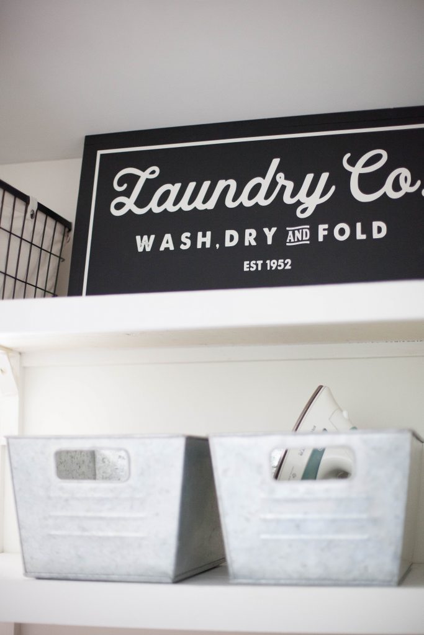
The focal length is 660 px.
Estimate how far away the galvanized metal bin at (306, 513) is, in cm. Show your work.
Edge pixels: (218, 505), (418, 505)
True size across the view ≈ 23.4 cm
Apparent size = 418 - 218 = 200 px
Depth = focal length · true size / apparent size = 660 · 23.4 / 200 = 77.2 cm
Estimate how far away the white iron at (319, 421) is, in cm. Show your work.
Edge pixels: (319, 385), (319, 479)
True size across the view ≈ 13.5 cm
Apparent size = 479 - 385 = 94 px
Depth = focal length · true size / apparent size = 660 · 13.5 / 94 = 94.8 cm
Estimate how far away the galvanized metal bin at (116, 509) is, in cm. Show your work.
Edge pixels: (14, 507), (218, 507)
True size across the view ≈ 25.8 cm
Apparent size = 218 - 14 = 204 px
Depth = focal length · true size / apparent size = 660 · 25.8 / 204 = 83.5 cm
